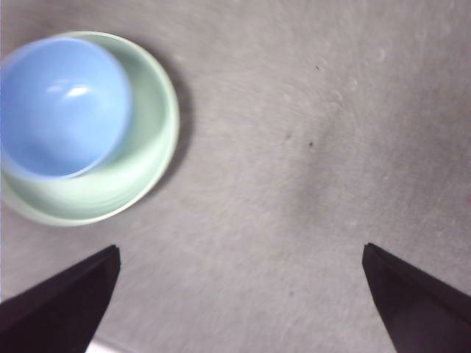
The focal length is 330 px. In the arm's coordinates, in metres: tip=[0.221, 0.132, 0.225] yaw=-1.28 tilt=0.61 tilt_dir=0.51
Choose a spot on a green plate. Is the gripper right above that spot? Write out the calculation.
Green plate: at (87, 198)
Going straight down, the gripper lands at: (271, 252)
Offset right in the picture ≈ -0.183 m
Offset up in the picture ≈ 0.051 m
Picture right, in the arm's axes = (cos(yaw), sin(yaw)) = (cos(-1.28), sin(-1.28)) = (0.287, -0.958)
Picture up, in the arm's axes = (-sin(yaw), cos(yaw)) = (0.958, 0.287)
Move = offset right * picture right + offset up * picture up = -0.183 * (0.287, -0.958) + 0.051 * (0.958, 0.287) = (-0.004, 0.190) m
New position = tip + move = (0.221, 0.132) + (-0.004, 0.190) = (0.217, 0.322) m
Length of the move = sqrt((-0.004)^2 + 0.190^2) = 0.190 m
Lined up (within 0.02 m)? 0.190 >= 0.02, so no
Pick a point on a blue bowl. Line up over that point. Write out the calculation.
Blue bowl: at (66, 92)
Going straight down, the gripper lands at: (271, 252)
Offset right in the picture ≈ -0.207 m
Offset up in the picture ≈ 0.159 m
Picture right, in the arm's axes = (cos(yaw), sin(yaw)) = (cos(-1.28), sin(-1.28)) = (0.287, -0.958)
Picture up, in the arm's axes = (-sin(yaw), cos(yaw)) = (0.958, 0.287)
Move = offset right * picture right + offset up * picture up = -0.207 * (0.287, -0.958) + 0.159 * (0.958, 0.287) = (0.093, 0.244) m
New position = tip + move = (0.221, 0.132) + (0.093, 0.244) = (0.314, 0.376) m
Length of the move = sqrt(0.093^2 + 0.244^2) = 0.261 m
Lined up before the move (within 0.02 m)? 0.261 >= 0.02, so no
